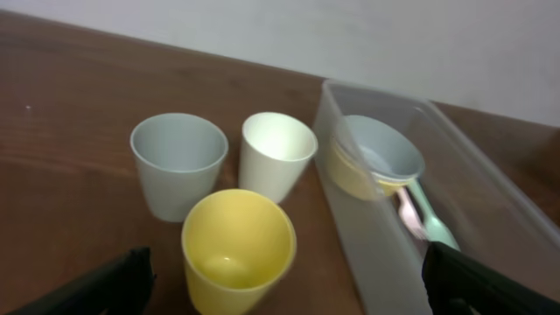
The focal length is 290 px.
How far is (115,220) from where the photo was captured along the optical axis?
0.860 ft

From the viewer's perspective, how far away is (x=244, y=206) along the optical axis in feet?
0.737

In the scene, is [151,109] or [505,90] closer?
[151,109]

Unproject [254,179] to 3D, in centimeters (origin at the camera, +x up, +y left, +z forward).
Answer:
(-2.2, 2.9, 28.7)

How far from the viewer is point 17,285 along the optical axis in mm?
207

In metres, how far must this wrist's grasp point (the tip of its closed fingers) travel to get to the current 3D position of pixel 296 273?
0.196

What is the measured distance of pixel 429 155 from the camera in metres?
0.407

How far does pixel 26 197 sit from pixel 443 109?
76.7cm

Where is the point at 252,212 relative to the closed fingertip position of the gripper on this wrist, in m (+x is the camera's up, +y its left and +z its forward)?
(-0.009, 0.023, 0.132)

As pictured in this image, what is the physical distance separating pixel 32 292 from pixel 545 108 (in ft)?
3.506

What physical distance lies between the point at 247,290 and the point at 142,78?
0.391 m

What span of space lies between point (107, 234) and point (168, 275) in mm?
68

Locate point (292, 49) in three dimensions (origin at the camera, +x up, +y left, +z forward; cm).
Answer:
(22.0, -2.0, 57.4)

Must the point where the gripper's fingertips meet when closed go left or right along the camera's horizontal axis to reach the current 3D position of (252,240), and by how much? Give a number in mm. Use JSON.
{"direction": "left", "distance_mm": 24}

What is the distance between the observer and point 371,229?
0.266 meters

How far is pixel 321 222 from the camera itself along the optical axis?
32.9 centimetres

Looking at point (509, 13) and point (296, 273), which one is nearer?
point (296, 273)

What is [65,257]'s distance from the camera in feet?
0.749

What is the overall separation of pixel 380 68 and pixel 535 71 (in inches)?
15.37

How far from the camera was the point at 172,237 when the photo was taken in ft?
0.873

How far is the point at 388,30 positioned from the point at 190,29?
388mm

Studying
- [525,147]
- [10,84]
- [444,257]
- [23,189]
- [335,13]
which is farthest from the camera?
[525,147]

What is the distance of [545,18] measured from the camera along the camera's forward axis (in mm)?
586

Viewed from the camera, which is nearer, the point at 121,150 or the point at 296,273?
the point at 296,273

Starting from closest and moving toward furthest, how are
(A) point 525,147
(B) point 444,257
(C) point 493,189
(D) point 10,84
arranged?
(B) point 444,257, (C) point 493,189, (D) point 10,84, (A) point 525,147

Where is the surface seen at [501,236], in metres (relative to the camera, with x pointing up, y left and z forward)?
(-0.088, -0.245, 0.314)

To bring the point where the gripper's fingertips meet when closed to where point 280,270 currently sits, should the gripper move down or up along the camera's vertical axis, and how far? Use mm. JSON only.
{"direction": "down", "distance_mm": 42}
